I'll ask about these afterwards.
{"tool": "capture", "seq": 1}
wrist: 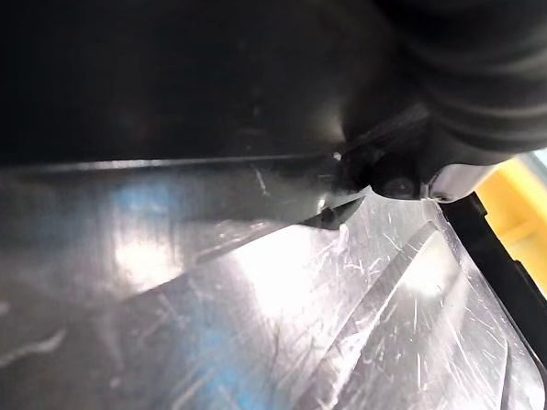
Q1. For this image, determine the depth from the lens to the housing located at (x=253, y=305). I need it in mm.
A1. 63 millimeters

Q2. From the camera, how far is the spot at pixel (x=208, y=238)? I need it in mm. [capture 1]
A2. 62 millimeters

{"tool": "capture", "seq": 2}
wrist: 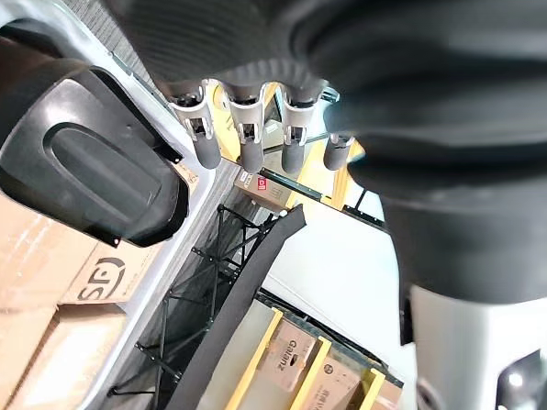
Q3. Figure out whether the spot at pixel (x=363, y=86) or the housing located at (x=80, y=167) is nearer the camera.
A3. the spot at pixel (x=363, y=86)

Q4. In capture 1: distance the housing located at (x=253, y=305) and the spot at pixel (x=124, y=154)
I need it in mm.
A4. 42 millimeters

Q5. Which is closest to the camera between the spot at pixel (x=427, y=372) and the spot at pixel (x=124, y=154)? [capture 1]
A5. the spot at pixel (x=124, y=154)

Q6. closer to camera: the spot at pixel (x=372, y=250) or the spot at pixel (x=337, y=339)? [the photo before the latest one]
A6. the spot at pixel (x=337, y=339)

